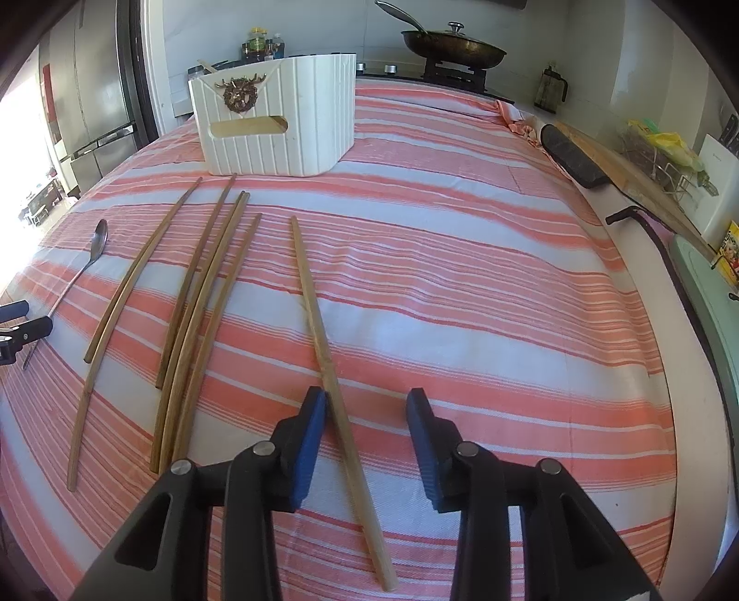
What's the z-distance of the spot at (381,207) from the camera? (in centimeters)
21.6 cm
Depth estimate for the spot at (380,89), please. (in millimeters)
467 mm
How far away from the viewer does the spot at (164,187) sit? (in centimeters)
25.6 cm
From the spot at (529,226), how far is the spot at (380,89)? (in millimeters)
501 mm
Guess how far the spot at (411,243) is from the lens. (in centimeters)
19.1 cm
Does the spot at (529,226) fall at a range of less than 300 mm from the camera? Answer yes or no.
yes
